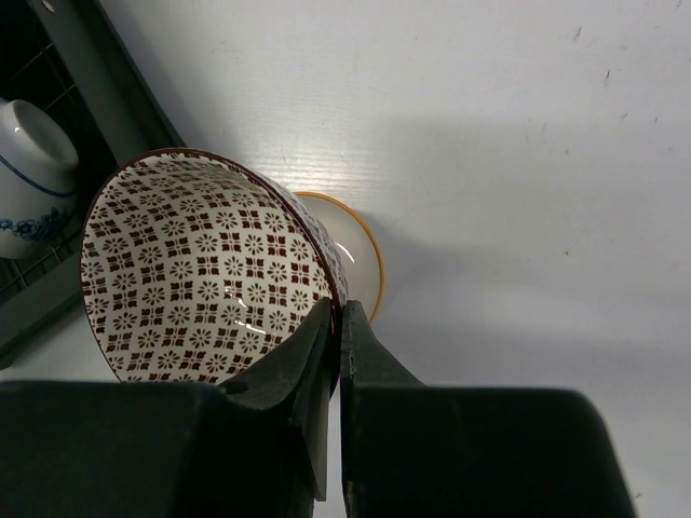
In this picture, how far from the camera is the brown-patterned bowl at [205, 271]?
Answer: The brown-patterned bowl at [205, 271] appears at a camera distance of 20.3cm.
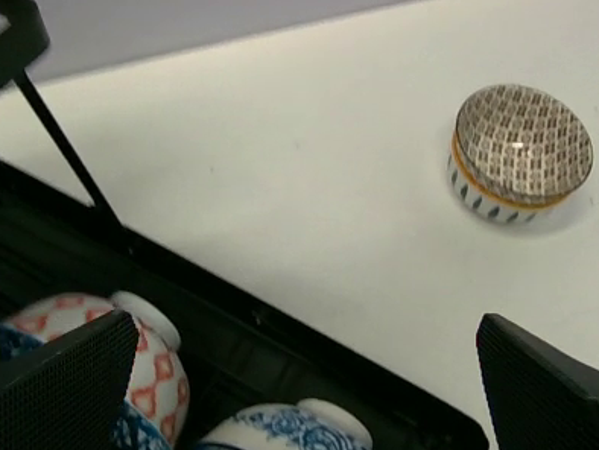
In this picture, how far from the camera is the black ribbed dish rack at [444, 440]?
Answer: The black ribbed dish rack at [444, 440] appears at a camera distance of 37.4cm.
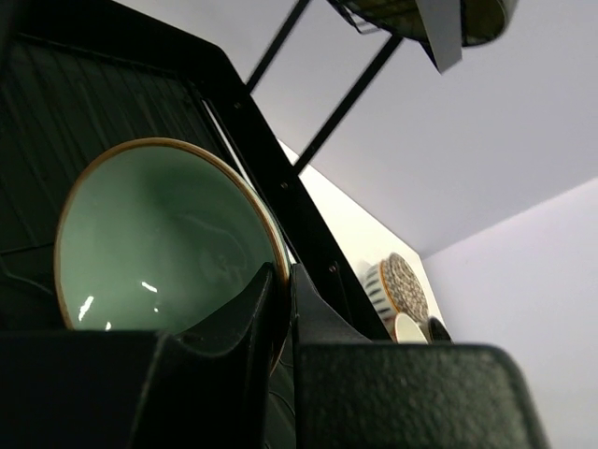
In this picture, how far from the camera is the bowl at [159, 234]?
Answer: The bowl at [159, 234] appears at a camera distance of 17.3cm.
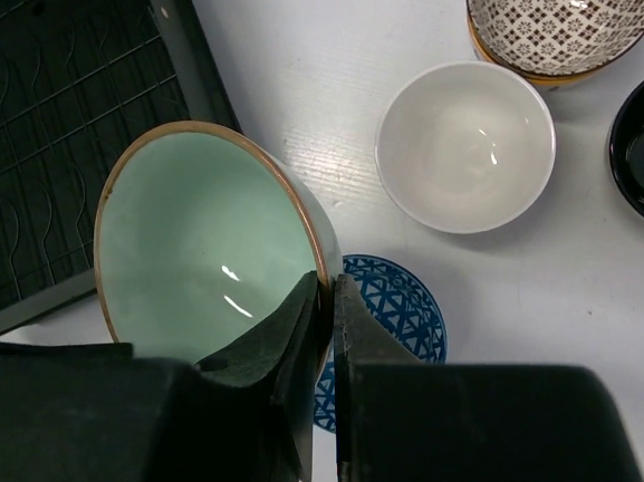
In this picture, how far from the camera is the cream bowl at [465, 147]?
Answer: The cream bowl at [465, 147] appears at a camera distance of 33.4cm.
